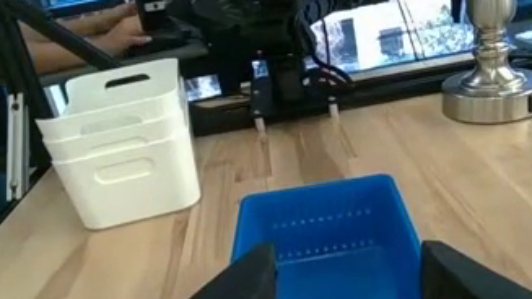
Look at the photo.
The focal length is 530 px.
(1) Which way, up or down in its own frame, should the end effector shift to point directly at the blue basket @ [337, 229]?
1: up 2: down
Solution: 2
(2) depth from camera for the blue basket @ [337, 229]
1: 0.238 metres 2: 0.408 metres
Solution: 2
